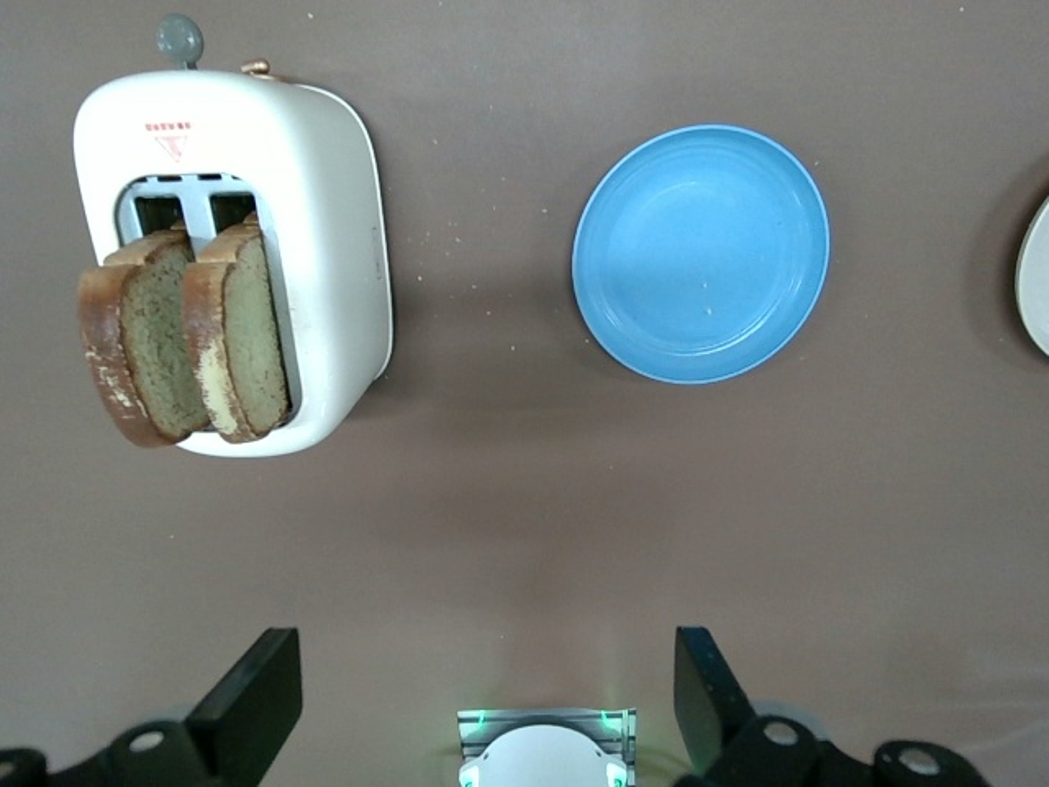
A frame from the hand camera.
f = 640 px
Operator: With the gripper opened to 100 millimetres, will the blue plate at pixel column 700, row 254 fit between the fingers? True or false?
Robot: false
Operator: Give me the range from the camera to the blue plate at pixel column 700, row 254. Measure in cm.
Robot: The depth is 50.8 centimetres.
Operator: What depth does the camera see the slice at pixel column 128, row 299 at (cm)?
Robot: 30.4 centimetres.
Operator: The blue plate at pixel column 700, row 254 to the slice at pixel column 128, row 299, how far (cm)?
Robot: roughly 39.4 centimetres
